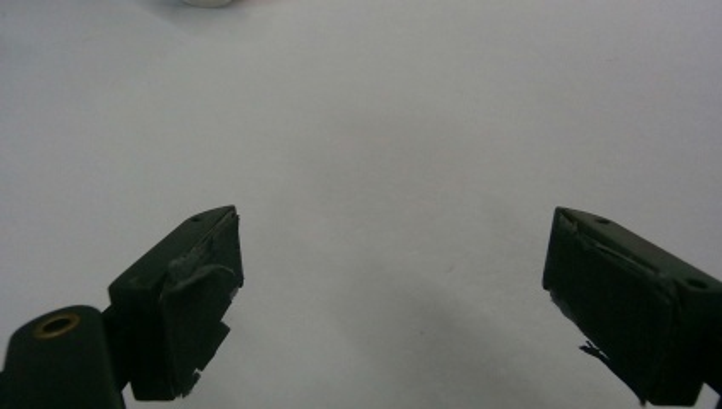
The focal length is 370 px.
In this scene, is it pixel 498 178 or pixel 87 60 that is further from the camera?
pixel 87 60

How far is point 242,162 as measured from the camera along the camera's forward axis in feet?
0.551

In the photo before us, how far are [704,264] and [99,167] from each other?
0.833 feet

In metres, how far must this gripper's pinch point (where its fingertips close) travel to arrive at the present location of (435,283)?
0.039

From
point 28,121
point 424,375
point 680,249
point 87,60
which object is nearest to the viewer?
point 424,375

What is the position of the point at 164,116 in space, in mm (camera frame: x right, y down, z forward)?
(-97, -43, 183)

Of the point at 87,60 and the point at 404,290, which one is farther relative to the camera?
the point at 87,60

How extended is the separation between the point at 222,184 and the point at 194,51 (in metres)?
0.097

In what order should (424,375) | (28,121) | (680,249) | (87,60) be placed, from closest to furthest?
(424,375) < (680,249) < (28,121) < (87,60)

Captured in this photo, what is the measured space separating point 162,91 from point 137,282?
6.44 inches

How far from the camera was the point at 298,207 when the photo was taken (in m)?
0.156

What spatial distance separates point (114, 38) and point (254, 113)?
109 mm

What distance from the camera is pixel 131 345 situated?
63mm

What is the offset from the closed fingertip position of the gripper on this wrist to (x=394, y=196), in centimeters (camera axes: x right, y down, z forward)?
(0.6, -1.0, 4.5)

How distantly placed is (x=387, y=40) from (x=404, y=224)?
121 mm

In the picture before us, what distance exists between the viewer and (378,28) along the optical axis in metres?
0.220

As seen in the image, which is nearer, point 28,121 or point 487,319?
point 487,319

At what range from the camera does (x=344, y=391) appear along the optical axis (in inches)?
4.73

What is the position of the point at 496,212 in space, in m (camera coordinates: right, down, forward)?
(0.056, 0.003, 0.153)

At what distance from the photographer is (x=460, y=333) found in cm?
12.8

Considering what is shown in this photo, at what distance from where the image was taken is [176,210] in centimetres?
15.6

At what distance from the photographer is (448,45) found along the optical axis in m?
0.211

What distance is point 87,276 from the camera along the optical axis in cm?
14.2

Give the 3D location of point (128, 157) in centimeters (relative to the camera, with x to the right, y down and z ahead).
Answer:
(-10.8, -2.2, 17.1)

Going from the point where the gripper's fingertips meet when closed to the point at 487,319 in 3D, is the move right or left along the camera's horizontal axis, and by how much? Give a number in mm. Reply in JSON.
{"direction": "right", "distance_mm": 36}

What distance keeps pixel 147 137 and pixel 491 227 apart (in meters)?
0.163

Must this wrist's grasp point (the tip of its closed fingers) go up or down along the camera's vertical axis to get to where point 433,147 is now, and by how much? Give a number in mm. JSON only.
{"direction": "up", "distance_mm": 33}
